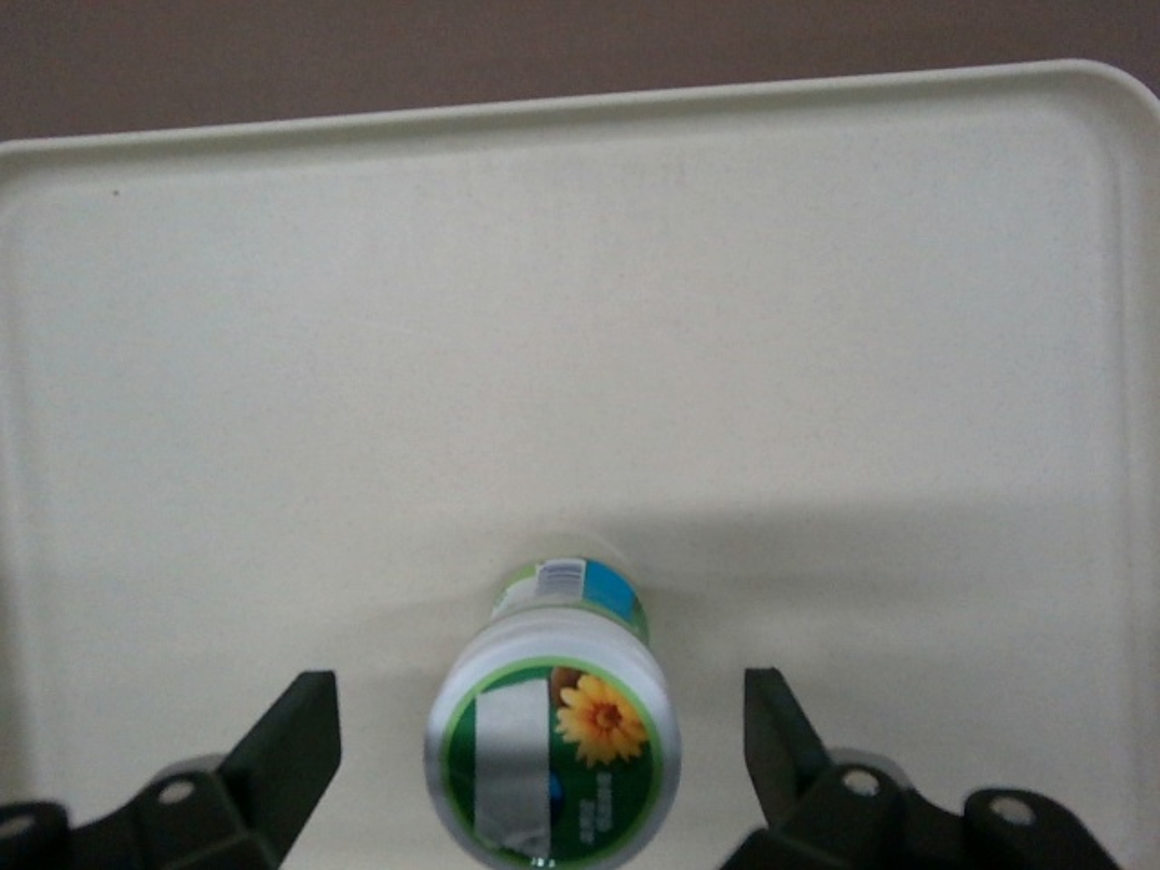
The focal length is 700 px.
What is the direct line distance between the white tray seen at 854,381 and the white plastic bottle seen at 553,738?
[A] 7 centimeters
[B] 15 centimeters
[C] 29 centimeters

B

